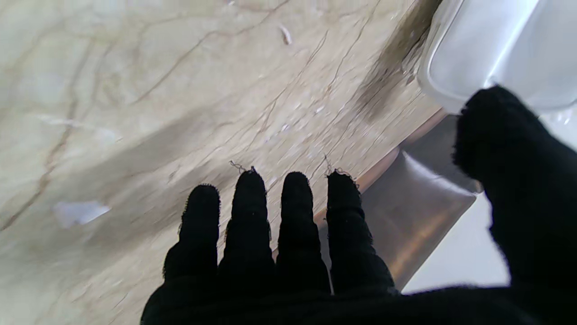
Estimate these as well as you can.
the surface at (x=38, y=194) distance from lens (millimetres): 119
Euclidean distance the surface at (x=416, y=104) to the surface at (x=38, y=194) (millimetres): 558
dist the surface at (x=125, y=162) to the surface at (x=54, y=288) (millimetres): 115
depth to the surface at (x=20, y=234) (millimetres): 127
distance from the surface at (x=394, y=95) to the surface at (x=20, y=234) (millimetres): 415
